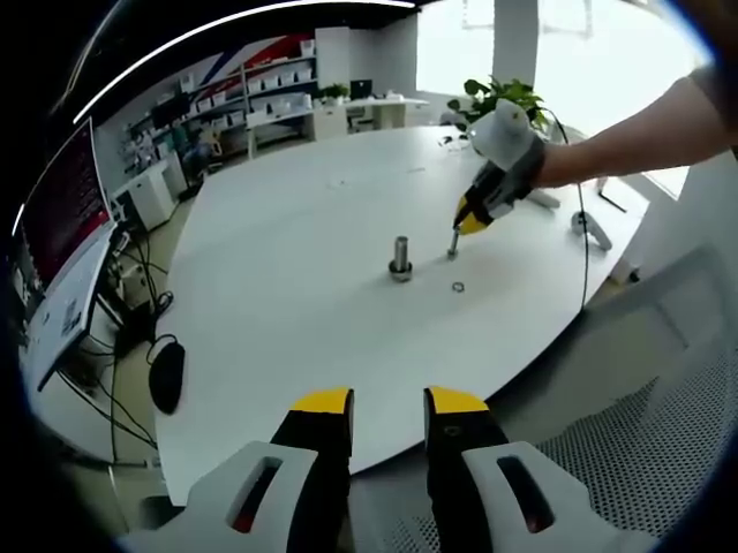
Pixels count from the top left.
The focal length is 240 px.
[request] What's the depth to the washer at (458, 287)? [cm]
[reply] ~35.6 cm
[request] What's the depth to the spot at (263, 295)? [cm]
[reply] ~35.3 cm
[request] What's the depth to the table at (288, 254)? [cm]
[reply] ~41.8 cm
